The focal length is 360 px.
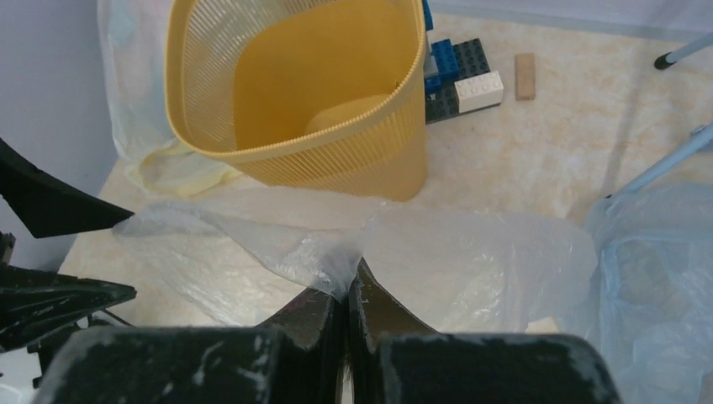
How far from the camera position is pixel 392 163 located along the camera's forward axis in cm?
39.1

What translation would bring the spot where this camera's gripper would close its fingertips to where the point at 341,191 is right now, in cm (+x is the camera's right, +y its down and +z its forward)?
(-1.4, -3.6, 27.8)

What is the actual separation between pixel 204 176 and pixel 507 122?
20.39 inches

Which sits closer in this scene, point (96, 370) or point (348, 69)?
point (96, 370)

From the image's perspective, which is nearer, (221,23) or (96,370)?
(96,370)

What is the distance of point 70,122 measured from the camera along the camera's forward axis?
27.52 inches

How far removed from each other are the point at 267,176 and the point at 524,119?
1.328 ft

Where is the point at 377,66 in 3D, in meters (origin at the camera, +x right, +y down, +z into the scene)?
(0.032, -0.211, 0.558)

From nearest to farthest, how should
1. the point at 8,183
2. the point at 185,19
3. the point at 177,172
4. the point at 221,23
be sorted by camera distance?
1. the point at 8,183
2. the point at 185,19
3. the point at 221,23
4. the point at 177,172

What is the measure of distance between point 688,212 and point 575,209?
0.144 m

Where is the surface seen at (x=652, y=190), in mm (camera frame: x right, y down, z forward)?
(327, -15, 398)

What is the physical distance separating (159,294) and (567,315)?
2.081 ft

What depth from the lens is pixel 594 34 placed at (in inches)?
22.08

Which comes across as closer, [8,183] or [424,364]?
[424,364]

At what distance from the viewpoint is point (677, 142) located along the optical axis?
48.8 centimetres

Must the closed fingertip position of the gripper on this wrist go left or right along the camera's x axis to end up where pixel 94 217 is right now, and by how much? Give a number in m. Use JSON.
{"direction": "left", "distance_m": 0.219}

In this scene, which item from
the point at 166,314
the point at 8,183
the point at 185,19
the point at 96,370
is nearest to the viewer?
the point at 96,370

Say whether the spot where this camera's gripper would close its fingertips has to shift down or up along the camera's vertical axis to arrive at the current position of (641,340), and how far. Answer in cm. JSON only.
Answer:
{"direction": "down", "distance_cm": 11.9}

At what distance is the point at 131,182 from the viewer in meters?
0.719

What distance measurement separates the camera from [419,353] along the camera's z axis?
0.107ft

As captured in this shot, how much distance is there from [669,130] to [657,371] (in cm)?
32.4

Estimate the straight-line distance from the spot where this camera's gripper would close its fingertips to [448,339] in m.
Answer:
0.116

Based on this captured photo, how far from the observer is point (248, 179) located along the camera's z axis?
64.8cm

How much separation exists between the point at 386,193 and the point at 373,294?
39.3cm

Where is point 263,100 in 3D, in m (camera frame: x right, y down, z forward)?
(-0.129, -0.144, 0.503)

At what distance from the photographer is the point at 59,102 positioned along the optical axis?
0.672 m

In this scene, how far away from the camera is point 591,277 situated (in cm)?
43.2
